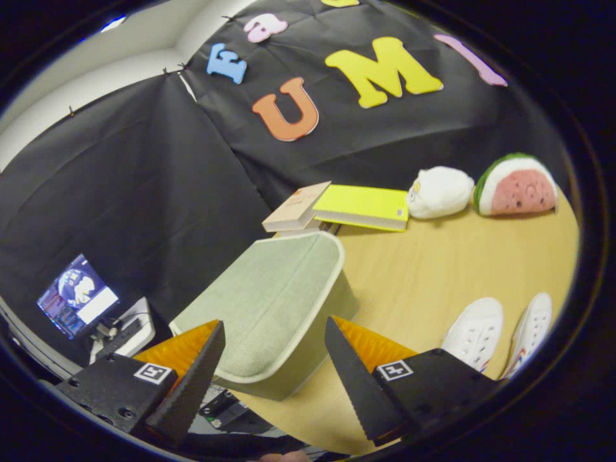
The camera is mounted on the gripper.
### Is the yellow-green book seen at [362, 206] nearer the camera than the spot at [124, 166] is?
yep

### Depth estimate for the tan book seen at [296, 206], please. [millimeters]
The tan book seen at [296, 206] sits about 651 mm away.

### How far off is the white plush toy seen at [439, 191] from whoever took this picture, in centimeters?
42.7 cm.

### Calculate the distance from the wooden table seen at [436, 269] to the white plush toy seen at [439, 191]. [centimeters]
Around 22.3 cm, point to point.

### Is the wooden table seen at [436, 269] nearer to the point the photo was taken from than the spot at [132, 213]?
yep

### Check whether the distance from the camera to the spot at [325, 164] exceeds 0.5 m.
yep

